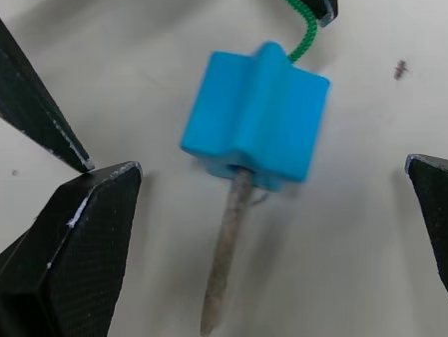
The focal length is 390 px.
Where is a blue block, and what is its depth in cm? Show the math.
Pixel: (258, 109)
Edge pixels: (242, 166), (276, 44)
Size in pixels = √((276 - 242)² + (166 - 44)²) = 127 px
Real size ≈ 3.1 cm
Distance = focal length × real size / size in pixels = 390 × 3.1 / 127 = 9.5 cm
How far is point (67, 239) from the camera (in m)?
0.063
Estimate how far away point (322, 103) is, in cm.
9.8
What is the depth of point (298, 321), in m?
0.097
